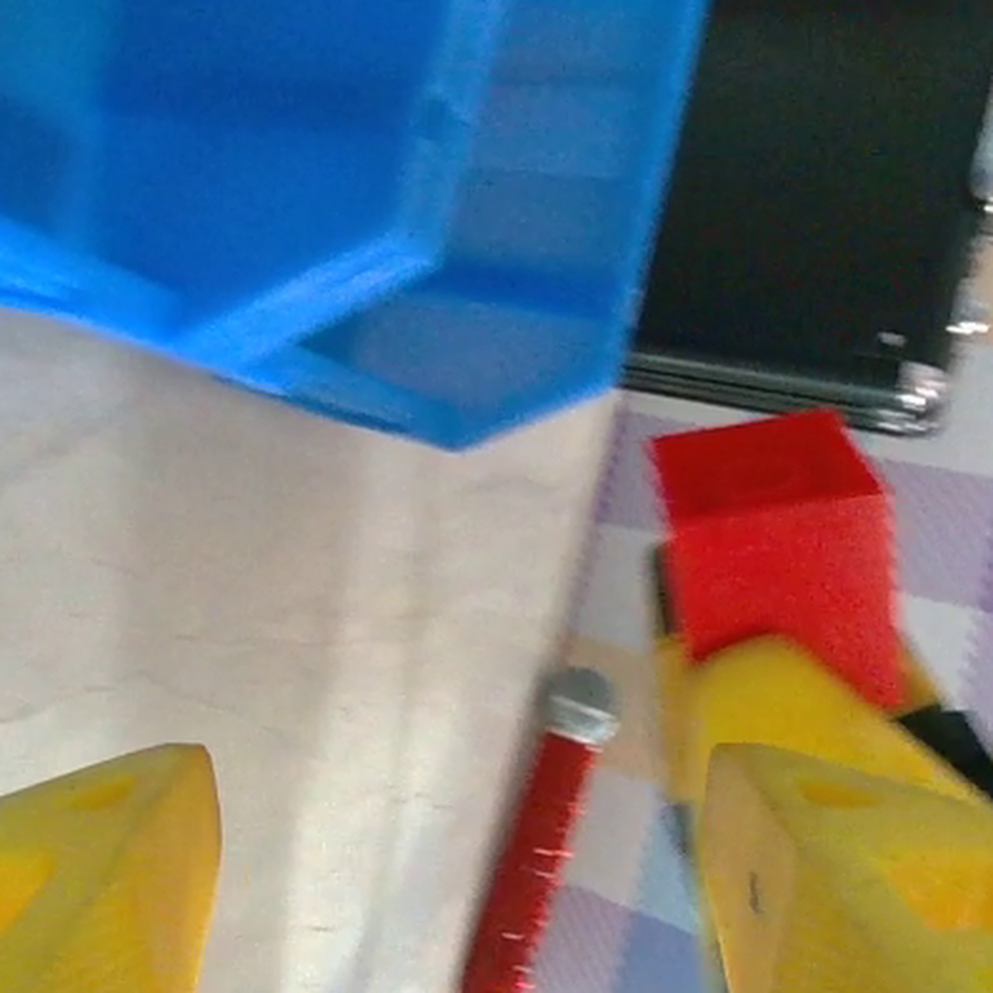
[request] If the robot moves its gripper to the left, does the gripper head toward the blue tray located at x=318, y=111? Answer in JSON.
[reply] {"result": true}
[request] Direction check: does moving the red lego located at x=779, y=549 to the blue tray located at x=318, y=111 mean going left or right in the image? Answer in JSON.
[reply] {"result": "left"}
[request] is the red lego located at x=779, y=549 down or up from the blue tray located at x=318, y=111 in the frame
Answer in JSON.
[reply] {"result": "down"}
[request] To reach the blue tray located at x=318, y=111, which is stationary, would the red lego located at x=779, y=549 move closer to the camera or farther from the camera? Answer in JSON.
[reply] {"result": "farther"}
